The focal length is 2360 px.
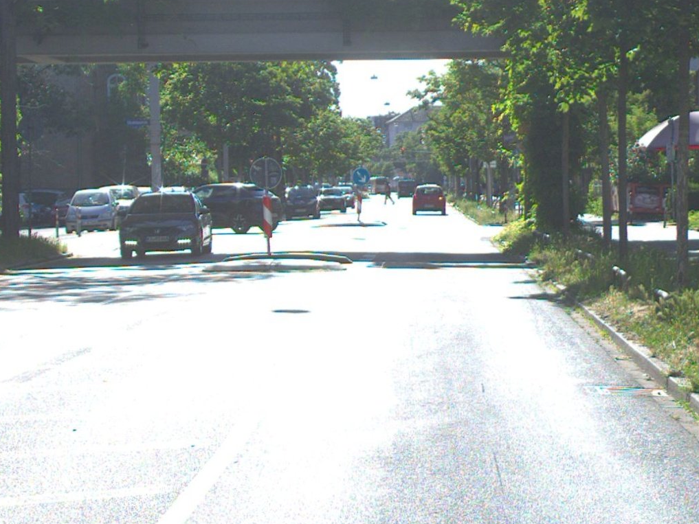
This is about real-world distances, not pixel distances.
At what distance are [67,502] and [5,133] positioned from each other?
5003cm

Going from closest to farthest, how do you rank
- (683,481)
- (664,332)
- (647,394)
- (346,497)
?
(346,497)
(683,481)
(647,394)
(664,332)

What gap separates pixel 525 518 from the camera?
37.3 ft

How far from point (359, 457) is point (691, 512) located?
2679 mm

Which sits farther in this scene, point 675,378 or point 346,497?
point 675,378

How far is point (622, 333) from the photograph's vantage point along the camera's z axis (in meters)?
24.9

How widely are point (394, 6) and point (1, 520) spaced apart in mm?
44591

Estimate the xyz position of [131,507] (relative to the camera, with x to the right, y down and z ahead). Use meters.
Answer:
(-1.04, 1.17, 11.32)

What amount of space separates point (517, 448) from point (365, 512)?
3150 millimetres

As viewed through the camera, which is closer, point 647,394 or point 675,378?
point 647,394

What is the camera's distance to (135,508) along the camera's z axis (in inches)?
447

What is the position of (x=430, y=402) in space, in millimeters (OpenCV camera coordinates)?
(588, 1018, 17115)

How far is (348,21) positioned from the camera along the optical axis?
55688mm

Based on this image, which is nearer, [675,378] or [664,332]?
[675,378]

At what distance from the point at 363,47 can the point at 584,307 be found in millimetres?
26418

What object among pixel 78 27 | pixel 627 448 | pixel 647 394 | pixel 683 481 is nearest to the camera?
pixel 683 481

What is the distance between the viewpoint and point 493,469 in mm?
13391

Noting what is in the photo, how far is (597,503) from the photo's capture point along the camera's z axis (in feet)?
39.2

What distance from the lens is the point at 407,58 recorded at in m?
59.6

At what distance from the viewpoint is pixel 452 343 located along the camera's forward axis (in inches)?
922

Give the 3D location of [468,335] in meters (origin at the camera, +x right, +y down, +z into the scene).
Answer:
(1.24, 0.76, 24.47)

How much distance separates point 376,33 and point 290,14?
2072mm

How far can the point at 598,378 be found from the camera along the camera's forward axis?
19.5m
